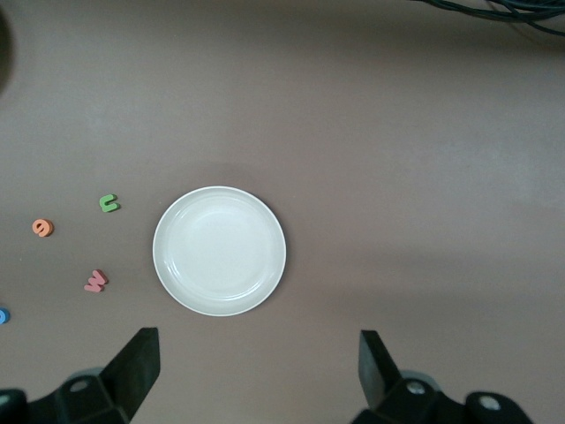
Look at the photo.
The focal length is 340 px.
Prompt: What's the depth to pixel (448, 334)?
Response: 21.8 in.

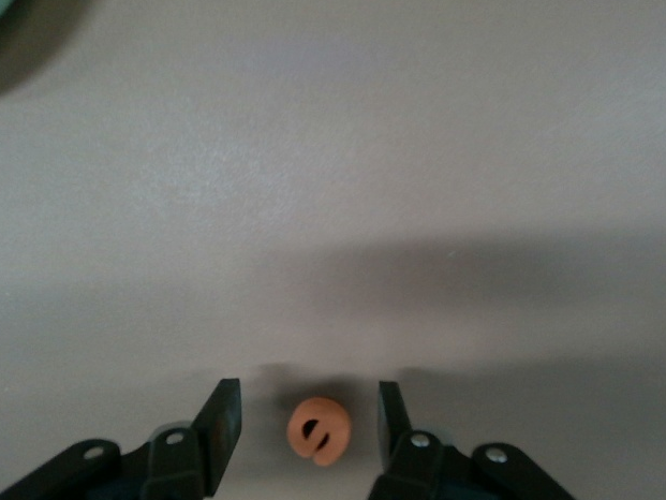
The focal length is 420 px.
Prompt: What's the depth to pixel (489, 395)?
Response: 6.8 in.

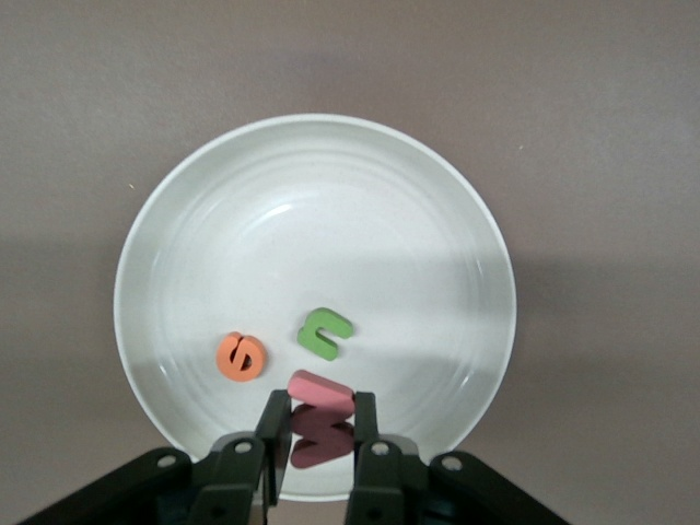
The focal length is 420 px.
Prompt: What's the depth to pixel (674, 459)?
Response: 10.1 in.

